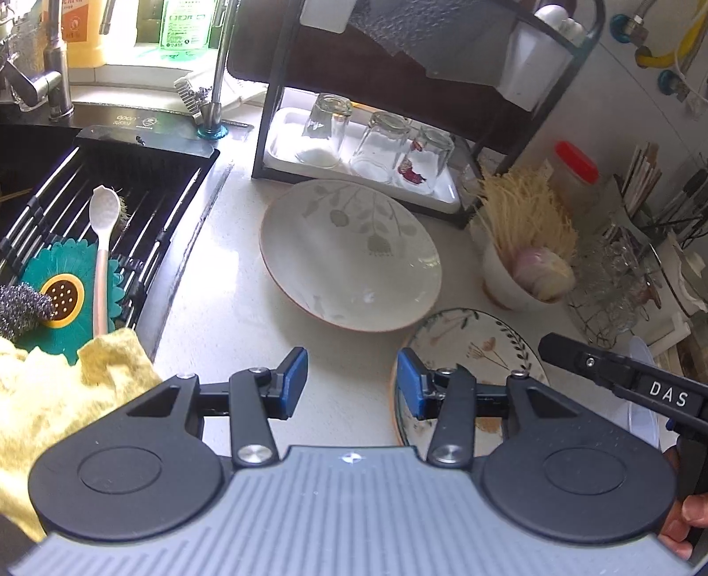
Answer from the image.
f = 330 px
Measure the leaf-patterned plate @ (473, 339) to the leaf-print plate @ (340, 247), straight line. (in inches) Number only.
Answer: 6.4
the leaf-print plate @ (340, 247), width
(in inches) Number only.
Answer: 7.1
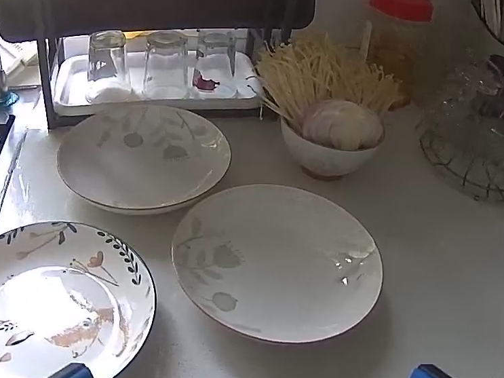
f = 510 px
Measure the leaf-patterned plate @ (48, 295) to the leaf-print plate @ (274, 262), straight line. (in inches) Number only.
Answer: 8.1
